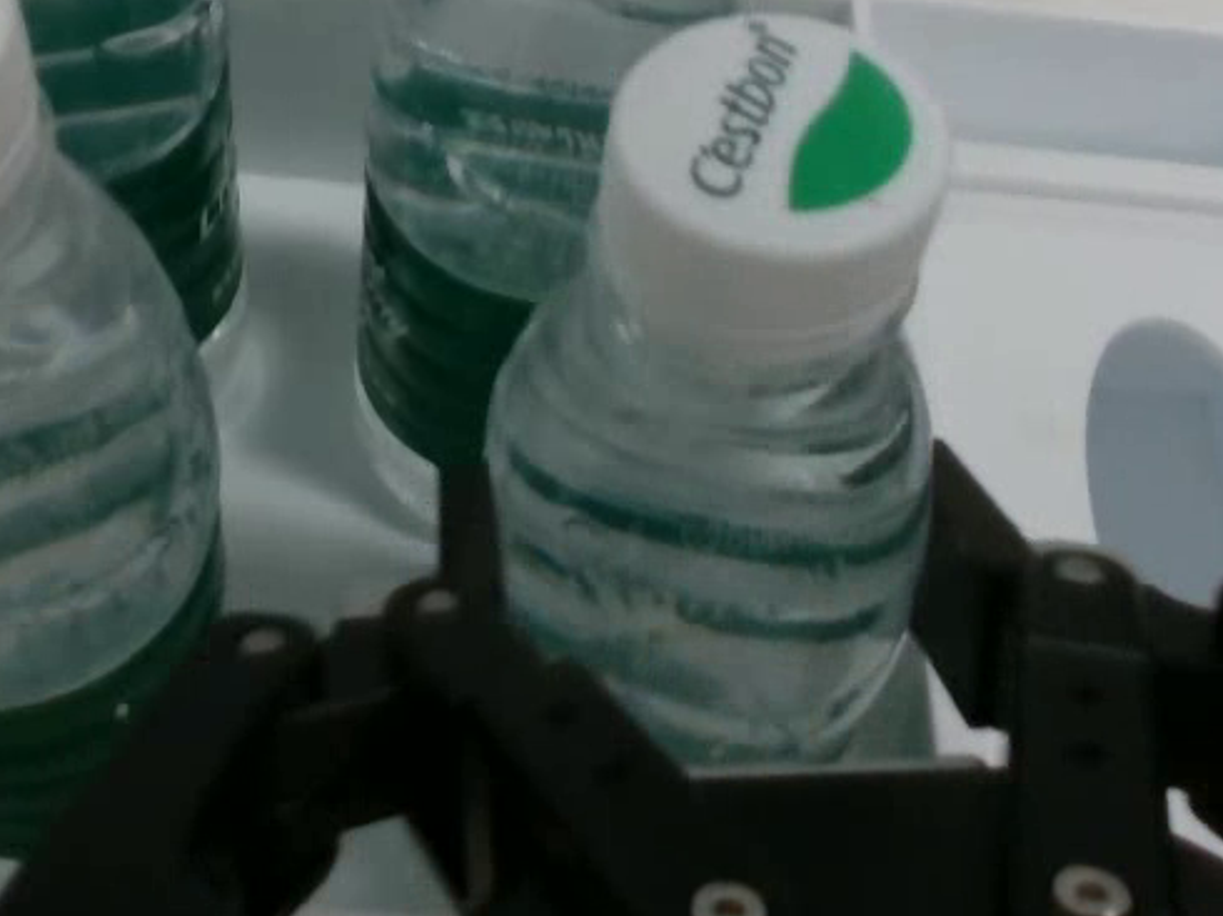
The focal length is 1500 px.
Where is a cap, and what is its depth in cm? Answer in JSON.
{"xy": [774, 188], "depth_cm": 14.1}
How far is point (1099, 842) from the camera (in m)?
0.098
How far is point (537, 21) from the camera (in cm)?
21.1
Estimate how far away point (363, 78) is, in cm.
34.1
